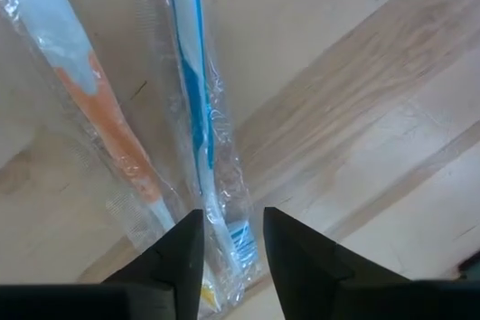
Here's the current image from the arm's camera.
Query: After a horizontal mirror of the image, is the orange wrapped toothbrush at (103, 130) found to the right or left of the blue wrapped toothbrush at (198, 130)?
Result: Right.
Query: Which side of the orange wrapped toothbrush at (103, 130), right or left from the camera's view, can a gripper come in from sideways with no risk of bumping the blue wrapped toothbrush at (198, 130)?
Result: Left.
